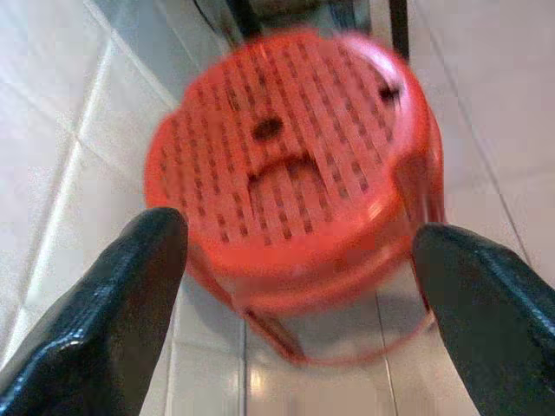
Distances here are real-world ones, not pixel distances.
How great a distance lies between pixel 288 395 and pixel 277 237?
518 millimetres

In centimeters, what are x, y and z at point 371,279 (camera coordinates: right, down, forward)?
(8.8, 6.7, 33.6)

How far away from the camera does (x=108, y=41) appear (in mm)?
497

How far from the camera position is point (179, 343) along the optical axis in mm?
515

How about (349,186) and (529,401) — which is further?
(349,186)

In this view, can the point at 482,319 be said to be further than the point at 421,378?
No

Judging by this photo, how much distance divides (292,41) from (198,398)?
0.52m

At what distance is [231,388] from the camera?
0.66m

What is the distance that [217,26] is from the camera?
89.0 cm

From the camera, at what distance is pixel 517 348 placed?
0.207ft

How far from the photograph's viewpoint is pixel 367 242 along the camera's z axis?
30.5 cm

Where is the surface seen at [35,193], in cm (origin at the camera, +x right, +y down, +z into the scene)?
(-23.7, -1.4, 34.6)

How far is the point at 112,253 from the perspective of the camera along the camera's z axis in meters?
0.07

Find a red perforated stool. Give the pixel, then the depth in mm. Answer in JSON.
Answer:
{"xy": [290, 164], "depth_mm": 337}

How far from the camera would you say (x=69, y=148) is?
0.40 metres

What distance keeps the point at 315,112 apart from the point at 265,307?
0.20m

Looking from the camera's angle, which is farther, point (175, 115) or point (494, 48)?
point (494, 48)

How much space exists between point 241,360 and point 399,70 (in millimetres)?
607
